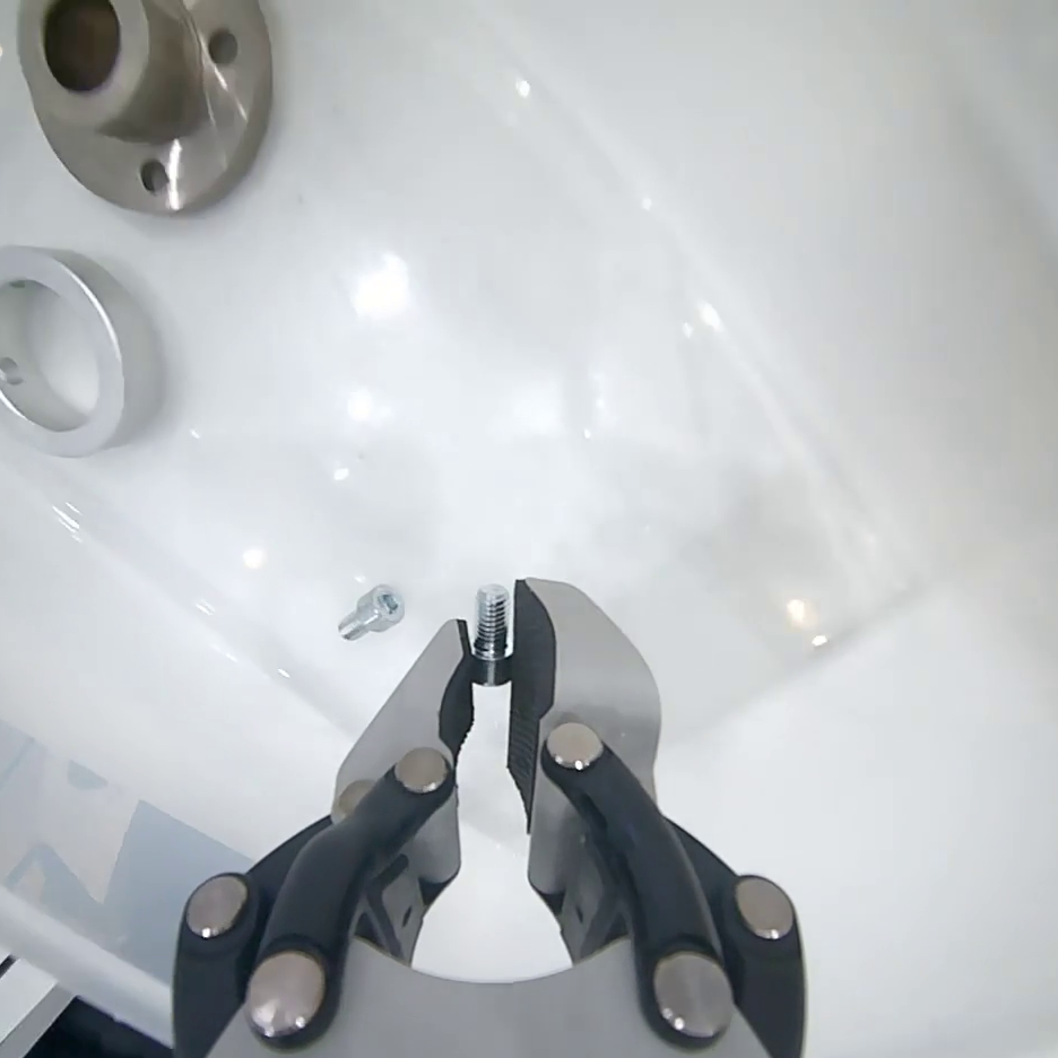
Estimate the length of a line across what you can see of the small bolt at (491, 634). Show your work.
Actual size ≈ 2.2 cm
Endpoints: (491, 584), (491, 686)
Size in the image = 686 - 584 = 102 px
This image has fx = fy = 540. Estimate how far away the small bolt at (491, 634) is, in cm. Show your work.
Depth = focal length × actual size / size in the image = 540 × 2.2 / 102 = 11.6 cm
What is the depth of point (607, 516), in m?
0.161
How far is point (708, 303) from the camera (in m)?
0.131
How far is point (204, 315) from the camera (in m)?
0.145
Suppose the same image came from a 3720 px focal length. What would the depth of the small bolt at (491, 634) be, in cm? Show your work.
Depth = focal length × actual size / size in the image = 3720 × 2.2 / 102 = 80.2 cm
